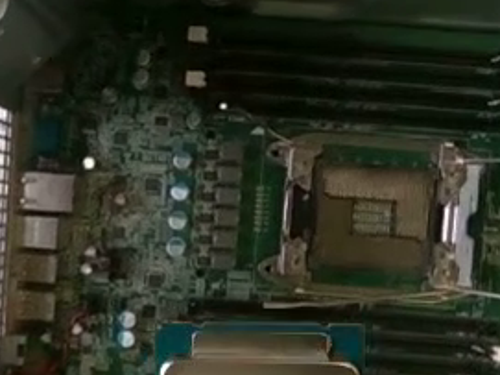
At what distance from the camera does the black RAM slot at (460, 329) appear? about 13.6 inches
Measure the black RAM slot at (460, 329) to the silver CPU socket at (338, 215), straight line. about 3.1 inches
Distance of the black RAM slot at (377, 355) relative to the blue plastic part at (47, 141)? about 7.4 inches
